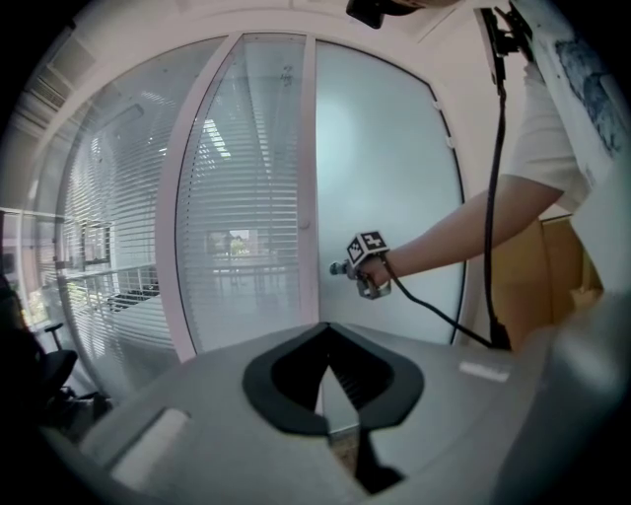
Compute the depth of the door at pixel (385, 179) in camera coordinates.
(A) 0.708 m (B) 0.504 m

B

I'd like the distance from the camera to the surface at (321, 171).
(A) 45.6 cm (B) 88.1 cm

A

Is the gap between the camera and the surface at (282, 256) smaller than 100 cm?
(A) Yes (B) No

A

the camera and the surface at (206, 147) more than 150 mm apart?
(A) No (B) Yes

B

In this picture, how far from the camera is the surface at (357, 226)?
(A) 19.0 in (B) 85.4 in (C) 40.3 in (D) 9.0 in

A

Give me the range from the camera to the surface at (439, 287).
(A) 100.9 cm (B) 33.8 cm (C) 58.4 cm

C

